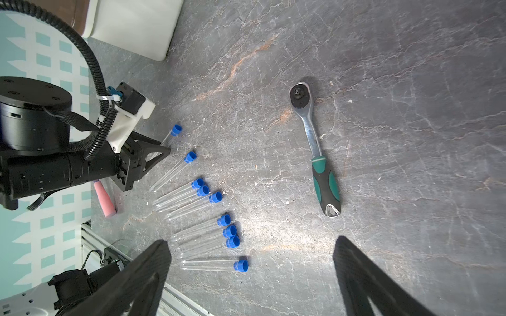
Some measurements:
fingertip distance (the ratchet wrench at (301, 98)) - 18 centimetres
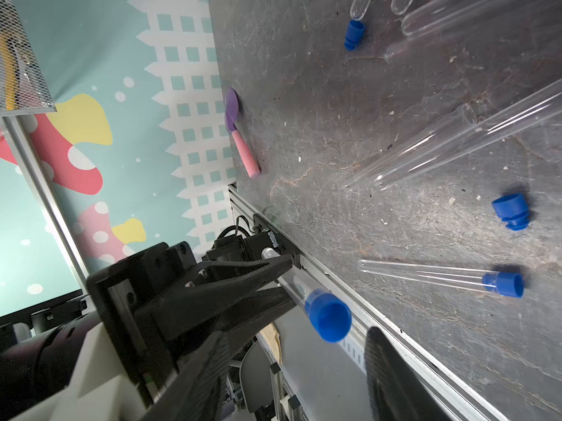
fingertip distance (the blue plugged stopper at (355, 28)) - 25 centimetres
